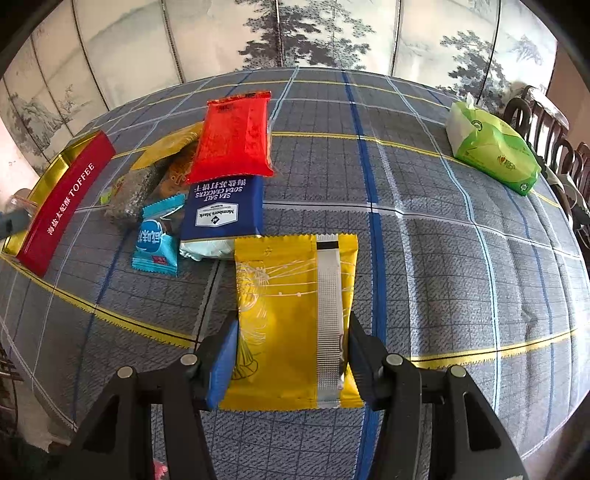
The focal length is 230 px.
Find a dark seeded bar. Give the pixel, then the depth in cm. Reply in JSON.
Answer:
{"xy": [133, 195], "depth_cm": 15.4}

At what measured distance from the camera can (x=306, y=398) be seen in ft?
0.30

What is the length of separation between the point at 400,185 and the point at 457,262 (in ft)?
0.27

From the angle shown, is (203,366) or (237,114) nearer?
(203,366)

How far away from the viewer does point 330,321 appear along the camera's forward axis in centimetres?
10.4

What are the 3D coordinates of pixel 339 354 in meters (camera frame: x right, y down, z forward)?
(0.023, 0.046, 0.097)

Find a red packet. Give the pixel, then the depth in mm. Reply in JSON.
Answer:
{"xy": [233, 136], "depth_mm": 146}

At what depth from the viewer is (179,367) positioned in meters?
0.07

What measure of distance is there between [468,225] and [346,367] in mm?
159

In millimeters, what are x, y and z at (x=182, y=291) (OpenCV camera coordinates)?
(-72, 24, 138)

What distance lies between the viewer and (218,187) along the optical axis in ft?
0.48

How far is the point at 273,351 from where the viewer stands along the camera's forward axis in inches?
4.00

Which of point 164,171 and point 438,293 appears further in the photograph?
point 164,171

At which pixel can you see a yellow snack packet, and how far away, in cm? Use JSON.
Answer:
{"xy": [291, 317], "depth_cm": 10.8}

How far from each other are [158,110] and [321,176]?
1.277 feet

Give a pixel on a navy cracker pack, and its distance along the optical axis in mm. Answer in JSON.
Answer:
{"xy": [225, 214], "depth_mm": 139}

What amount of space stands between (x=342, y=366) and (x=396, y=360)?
0.03 metres

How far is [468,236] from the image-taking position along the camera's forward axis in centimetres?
14.4

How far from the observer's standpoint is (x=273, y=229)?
0.16m

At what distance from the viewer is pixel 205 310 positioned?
0.13 m

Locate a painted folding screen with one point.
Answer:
(295,33)

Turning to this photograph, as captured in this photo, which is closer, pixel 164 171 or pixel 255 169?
pixel 255 169

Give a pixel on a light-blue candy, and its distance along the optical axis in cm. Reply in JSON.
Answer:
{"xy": [157, 243], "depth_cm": 13.5}
